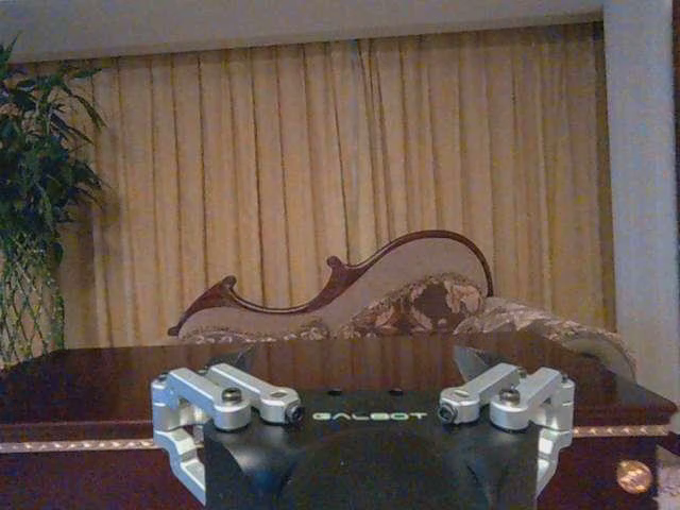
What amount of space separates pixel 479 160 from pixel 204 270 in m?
1.93

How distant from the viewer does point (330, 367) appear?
2.605 ft

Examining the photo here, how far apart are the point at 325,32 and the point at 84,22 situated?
130.1 cm

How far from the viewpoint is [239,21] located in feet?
7.40

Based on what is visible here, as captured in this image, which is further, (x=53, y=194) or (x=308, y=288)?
(x=308, y=288)

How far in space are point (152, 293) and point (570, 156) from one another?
9.399 ft

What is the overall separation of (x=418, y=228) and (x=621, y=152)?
115.0 centimetres

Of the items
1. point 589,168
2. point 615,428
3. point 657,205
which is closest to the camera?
point 615,428

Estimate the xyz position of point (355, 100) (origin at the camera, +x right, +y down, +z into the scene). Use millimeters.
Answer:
(129, -1012, 2668)

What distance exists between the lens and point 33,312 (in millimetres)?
2162

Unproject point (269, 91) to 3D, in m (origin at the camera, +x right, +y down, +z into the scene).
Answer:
(-0.426, -1.073, 2.680)

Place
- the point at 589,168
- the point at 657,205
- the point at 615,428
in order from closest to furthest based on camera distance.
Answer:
the point at 615,428 → the point at 657,205 → the point at 589,168

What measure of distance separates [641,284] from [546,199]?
0.80 metres

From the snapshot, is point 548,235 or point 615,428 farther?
point 548,235

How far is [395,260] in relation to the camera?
2137 millimetres

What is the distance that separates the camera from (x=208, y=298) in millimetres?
2198

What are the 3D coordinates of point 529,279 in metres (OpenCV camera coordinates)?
(1.263, 0.146, 2.691)

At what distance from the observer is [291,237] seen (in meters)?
2.71

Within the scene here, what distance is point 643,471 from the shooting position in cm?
55.2

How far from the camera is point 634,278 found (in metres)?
2.09

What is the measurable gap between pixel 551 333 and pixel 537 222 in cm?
154.1

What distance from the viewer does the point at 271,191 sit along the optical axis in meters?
2.70
